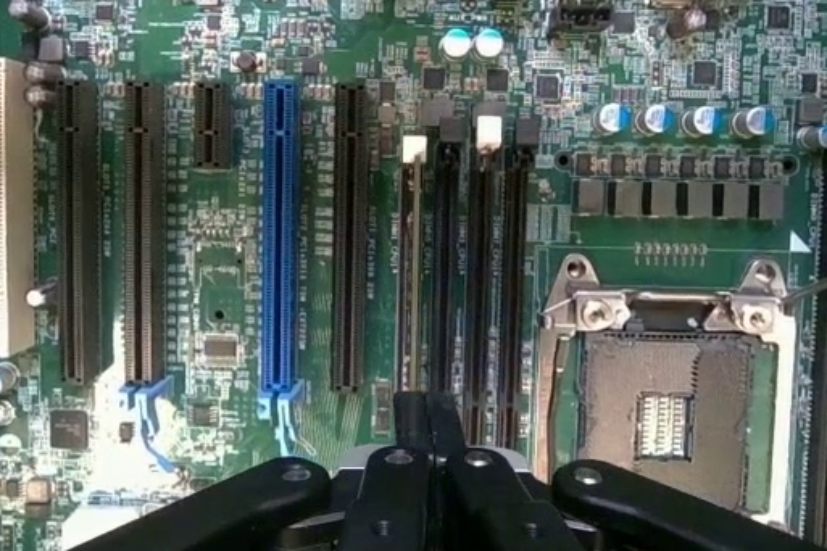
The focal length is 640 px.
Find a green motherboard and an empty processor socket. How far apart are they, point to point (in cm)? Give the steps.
Green motherboard: pixel (232, 15), depth ≈ 18.9 cm
Empty processor socket: pixel (664, 410), depth ≈ 18.9 cm
Difference in the image plane ≈ 17.5 cm
Depth difference = 18.9 − 18.9 = 0.0 cm
Distance = √(difference in the image plane² + depth difference²) = √(17.5² + 0.0²) = 17.5 cm
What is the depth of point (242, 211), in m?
0.19
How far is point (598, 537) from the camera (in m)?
0.10
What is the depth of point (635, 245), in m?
0.19
